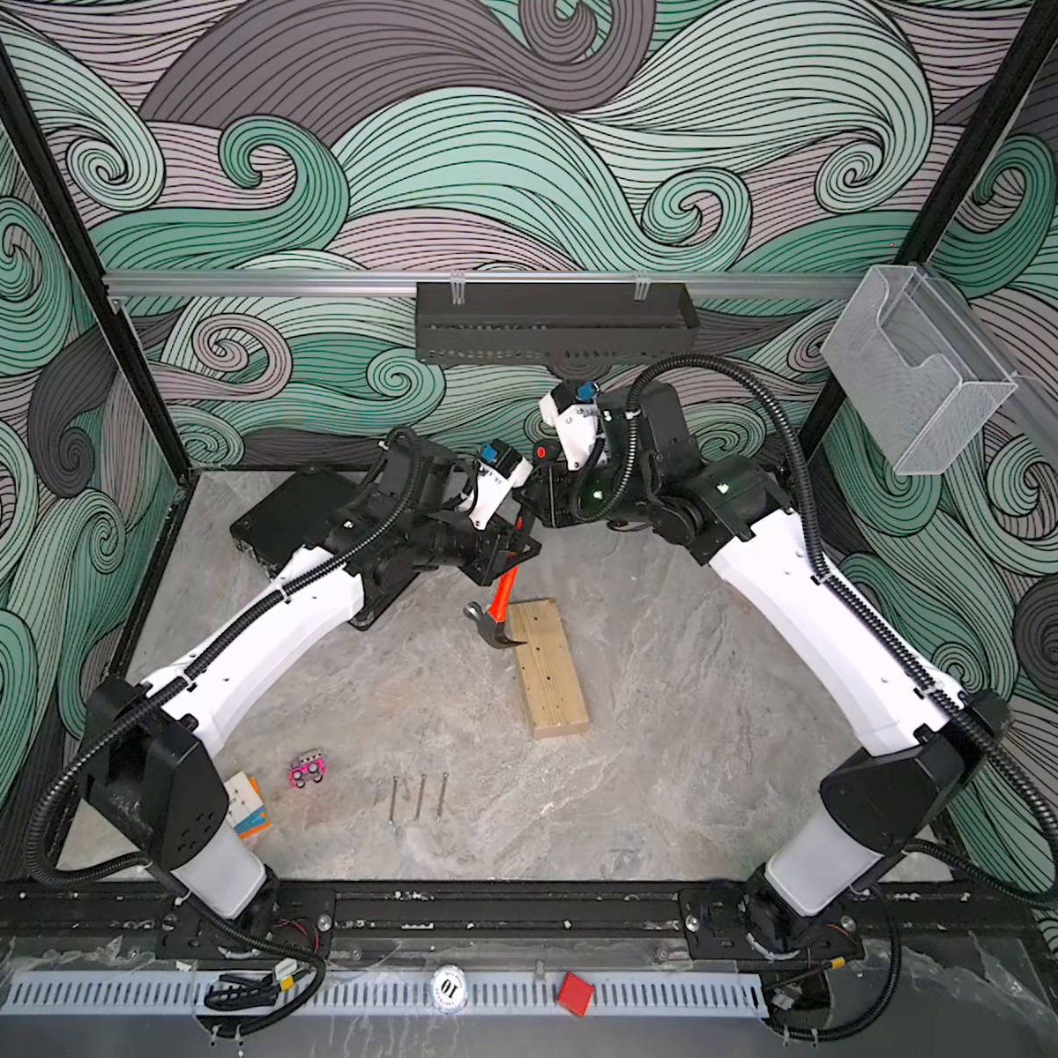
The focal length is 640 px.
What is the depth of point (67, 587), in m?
0.93
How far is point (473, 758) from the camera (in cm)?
88.0
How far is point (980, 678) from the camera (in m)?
0.84
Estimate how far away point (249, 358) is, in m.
1.10
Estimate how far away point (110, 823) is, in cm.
45.8
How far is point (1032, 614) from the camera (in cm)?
76.1
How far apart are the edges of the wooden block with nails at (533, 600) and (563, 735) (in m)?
0.20
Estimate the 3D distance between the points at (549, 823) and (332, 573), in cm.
50.8
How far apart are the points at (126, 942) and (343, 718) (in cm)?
34.8
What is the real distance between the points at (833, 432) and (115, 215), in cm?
121.5
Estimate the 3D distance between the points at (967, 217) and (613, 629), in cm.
73.8
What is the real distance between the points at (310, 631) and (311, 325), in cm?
68.2
